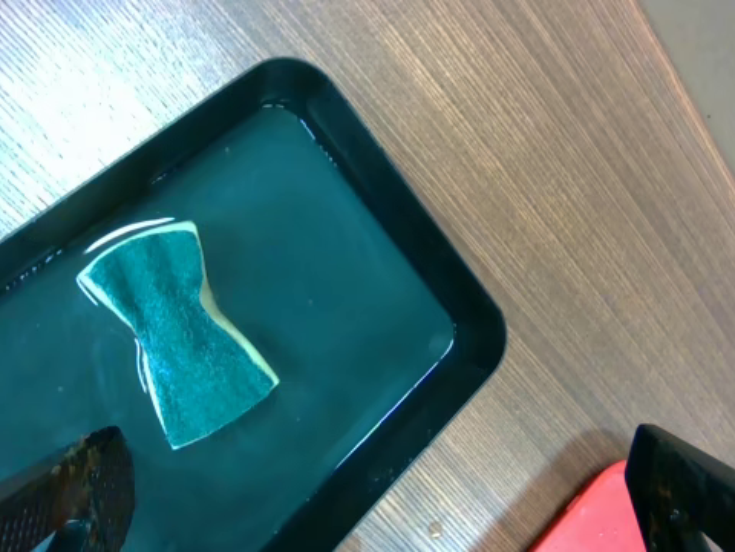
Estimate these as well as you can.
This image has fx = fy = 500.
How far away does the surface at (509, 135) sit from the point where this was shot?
31.6 centimetres
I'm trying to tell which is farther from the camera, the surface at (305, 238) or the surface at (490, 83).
The surface at (490, 83)
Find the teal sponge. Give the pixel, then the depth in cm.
(182, 328), 21.5 centimetres
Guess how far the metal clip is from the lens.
Metal clip not visible
